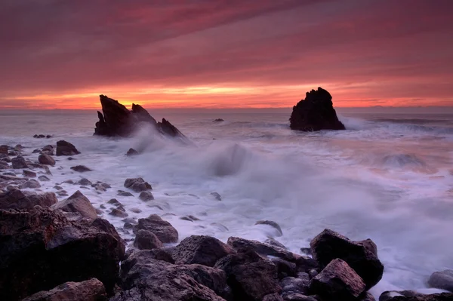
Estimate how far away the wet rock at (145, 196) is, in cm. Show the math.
Opposite edges: (138, 196), (153, 197)
Physical size ≈ 34.2 cm
Size in the image = √((153 - 138)² + (197 - 196)²) = 15 px
Focal length ≈ 350 px
Depth = focal length × physical size / size in the image = 350 × 34.2 / 15 = 798.0 cm
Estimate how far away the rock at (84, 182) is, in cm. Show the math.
Opposite edges: (77, 182), (91, 182)
Physical size ≈ 34.8 cm
Size in the image = 91 - 77 = 14 px
Depth = focal length × physical size / size in the image = 350 × 34.8 / 14 = 870.0 cm
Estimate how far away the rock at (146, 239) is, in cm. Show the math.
Opposite edges: (133, 243), (162, 243)
Physical size ≈ 38.4 cm
Size in the image = 162 - 133 = 29 px
Depth = focal length × physical size / size in the image = 350 × 38.4 / 29 = 463.4 cm
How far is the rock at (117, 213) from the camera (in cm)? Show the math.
Opposite edges: (111, 210), (127, 216)
Physical size ≈ 30.6 cm
Size in the image = √((127 - 111)² + (216 - 210)²) = 17 px
Depth = focal length × physical size / size in the image = 350 × 30.6 / 17 = 630.0 cm
